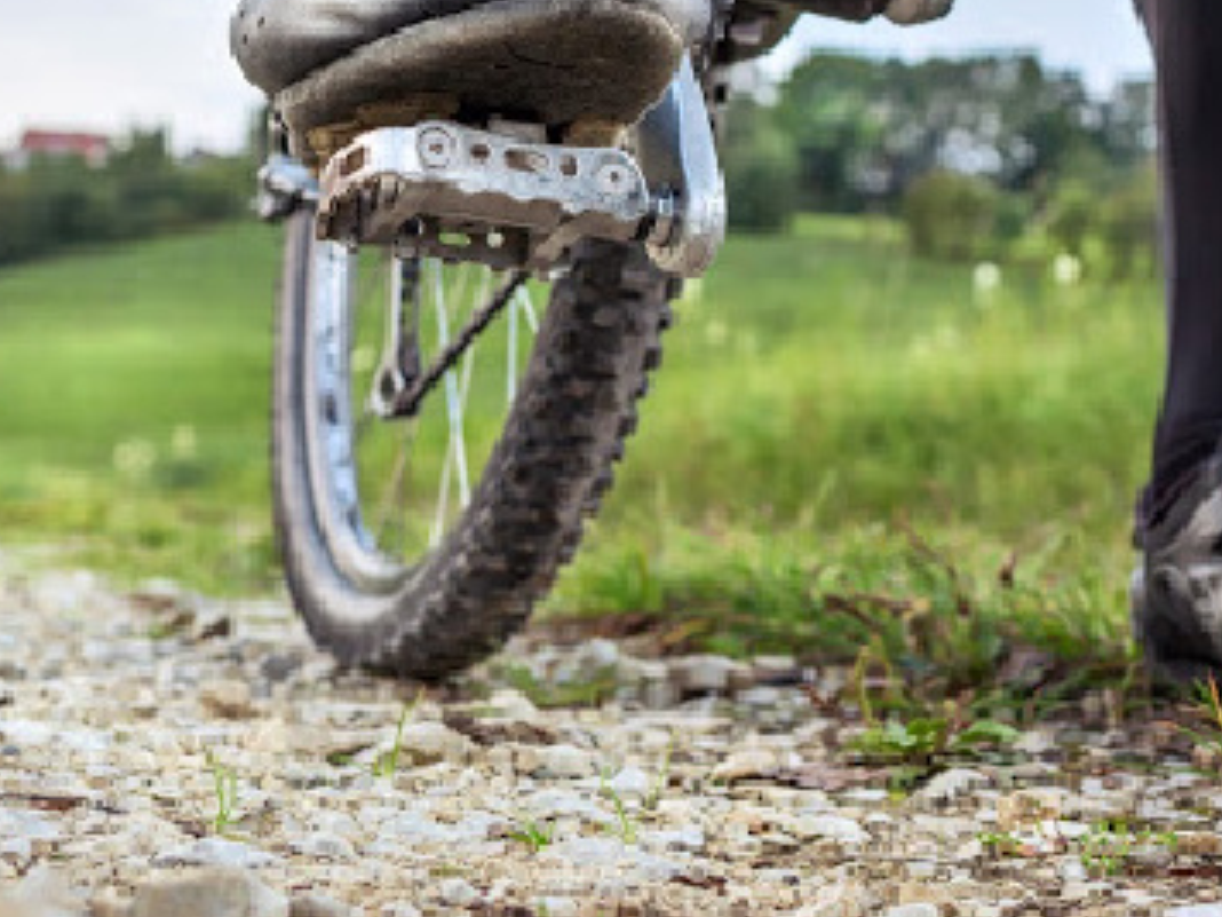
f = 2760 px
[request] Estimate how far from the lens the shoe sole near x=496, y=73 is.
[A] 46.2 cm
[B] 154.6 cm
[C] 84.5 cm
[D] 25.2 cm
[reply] [C]
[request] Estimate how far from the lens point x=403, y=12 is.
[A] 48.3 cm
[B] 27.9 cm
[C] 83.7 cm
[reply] [C]
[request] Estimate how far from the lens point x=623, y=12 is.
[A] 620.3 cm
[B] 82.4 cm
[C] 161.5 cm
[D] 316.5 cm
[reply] [B]
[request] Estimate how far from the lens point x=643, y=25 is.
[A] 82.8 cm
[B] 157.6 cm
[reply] [A]
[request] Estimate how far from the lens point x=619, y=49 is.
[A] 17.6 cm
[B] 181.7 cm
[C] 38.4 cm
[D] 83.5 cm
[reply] [D]
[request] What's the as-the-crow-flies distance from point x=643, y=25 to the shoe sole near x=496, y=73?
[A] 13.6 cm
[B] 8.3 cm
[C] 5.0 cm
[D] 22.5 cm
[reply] [C]
